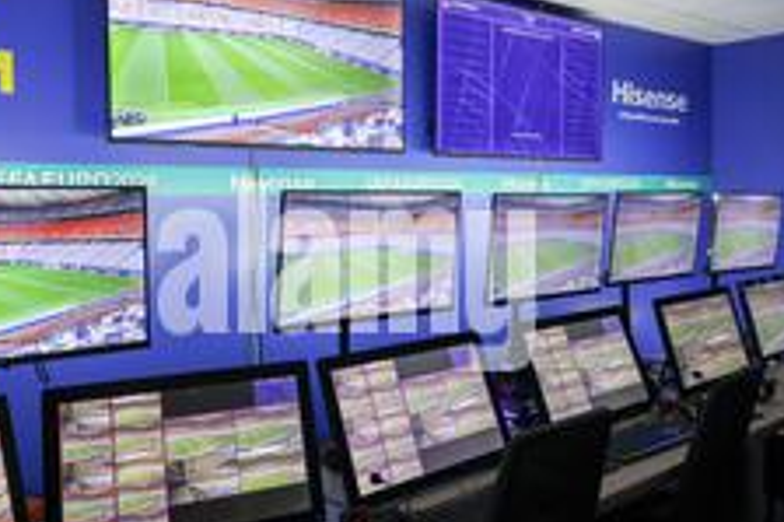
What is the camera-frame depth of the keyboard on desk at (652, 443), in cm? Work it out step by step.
Edge pixels: (608, 454), (689, 429)
True span across the line of sight ≈ 28.3 cm
Span in pixels = √((689 − 608)² + (454 − 429)²) = 85 px
Focal length ≈ 770 px
Distance from the camera = focal length × true span ÷ span in pixels = 770 × 28.3 ÷ 85 = 256.4 cm
